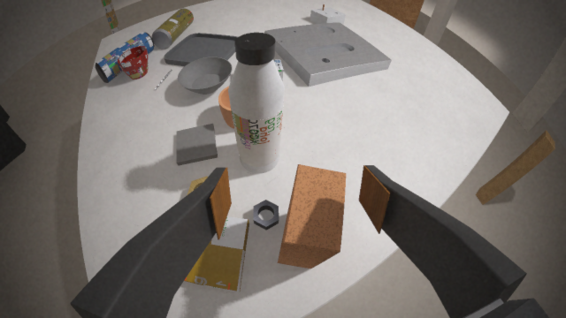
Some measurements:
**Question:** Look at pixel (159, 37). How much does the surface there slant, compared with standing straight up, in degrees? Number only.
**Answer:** 0

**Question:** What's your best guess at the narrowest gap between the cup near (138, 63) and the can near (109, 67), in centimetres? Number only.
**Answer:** 0.9

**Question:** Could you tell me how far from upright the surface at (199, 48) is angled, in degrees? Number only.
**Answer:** 90

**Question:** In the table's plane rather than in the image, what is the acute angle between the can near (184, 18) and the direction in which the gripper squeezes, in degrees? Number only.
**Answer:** 84

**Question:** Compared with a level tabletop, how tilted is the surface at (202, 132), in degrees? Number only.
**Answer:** 0

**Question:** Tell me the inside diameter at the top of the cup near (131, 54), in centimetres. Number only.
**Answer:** 5.6

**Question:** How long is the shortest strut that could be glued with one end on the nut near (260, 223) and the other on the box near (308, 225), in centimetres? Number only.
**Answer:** 0.7

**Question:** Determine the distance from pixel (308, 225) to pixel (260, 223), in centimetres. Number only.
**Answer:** 9.7

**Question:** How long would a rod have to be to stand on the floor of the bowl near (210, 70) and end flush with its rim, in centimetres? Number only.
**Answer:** 2.4

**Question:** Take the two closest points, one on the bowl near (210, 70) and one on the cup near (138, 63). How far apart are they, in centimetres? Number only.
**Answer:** 9.9

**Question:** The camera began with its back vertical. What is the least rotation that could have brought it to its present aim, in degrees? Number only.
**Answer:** 57

